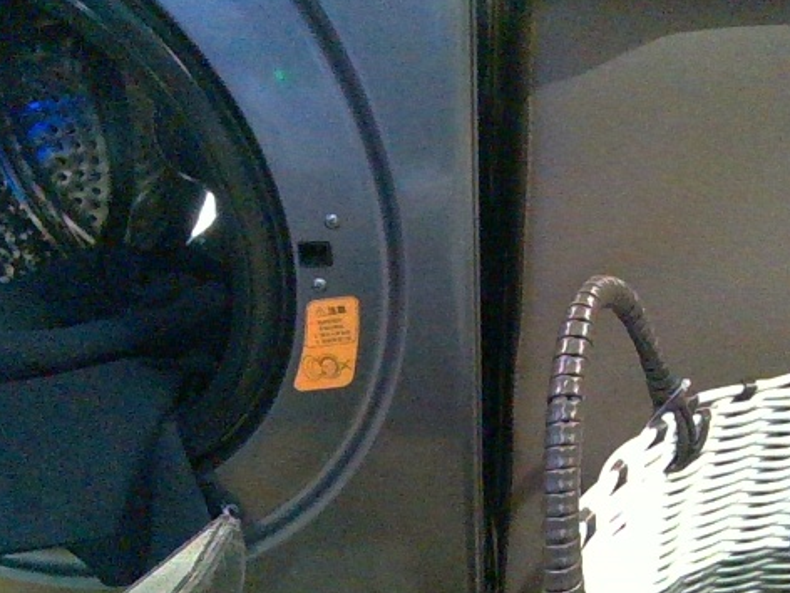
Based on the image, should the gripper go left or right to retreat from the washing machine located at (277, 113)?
Right.

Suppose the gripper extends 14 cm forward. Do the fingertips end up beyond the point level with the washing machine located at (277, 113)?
Nope.

